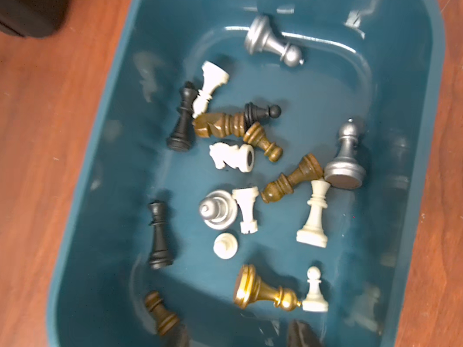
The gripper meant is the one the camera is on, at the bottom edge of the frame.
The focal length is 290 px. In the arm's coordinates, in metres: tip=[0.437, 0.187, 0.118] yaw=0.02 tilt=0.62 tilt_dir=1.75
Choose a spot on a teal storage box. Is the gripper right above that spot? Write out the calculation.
Teal storage box: pixel (348, 3)
Where the gripper would land: (265, 284)
Gap right in the picture ≈ 0.053 m
Gap up in the picture ≈ 0.160 m
Picture right, in the arm's axes = (cos(yaw), sin(yaw)) = (cos(0.02), sin(0.02)) = (1.000, 0.020)
Picture up, in the arm's axes = (-sin(yaw), cos(yaw)) = (-0.020, 1.000)
Move = gap right * picture right + gap up * picture up = 0.053 * (1.000, 0.020) + 0.160 * (-0.020, 1.000) = (0.050, 0.161) m
New position = tip + move = (0.437, 0.187) + (0.050, 0.161) = (0.487, 0.348) m
Length of the move = sqrt(0.050^2 + 0.161^2) = 0.169 m
Lined up (within 0.02 m)? 0.169 >= 0.02, so no
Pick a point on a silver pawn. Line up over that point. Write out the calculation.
Silver pawn: pixel (261, 40)
Where the gripper would land: (265, 284)
Gap right in the picture ≈ -0.001 m
Gap up in the picture ≈ 0.153 m
Picture right, in the arm's axes = (cos(yaw), sin(yaw)) = (cos(0.02), sin(0.02)) = (1.000, 0.020)
Picture up, in the arm's axes = (-sin(yaw), cos(yaw)) = (-0.020, 1.000)
Move = gap right * picture right + gap up * picture up = -0.001 * (1.000, 0.020) + 0.153 * (-0.020, 1.000) = (-0.004, 0.153) m
New position = tip + move = (0.437, 0.187) + (-0.004, 0.153) = (0.433, 0.340) m
Length of the move = sqrt((-0.004)^2 + 0.153^2) = 0.153 m
Lined up before moving (within 0.02 m)? 0.153 >= 0.02, so no
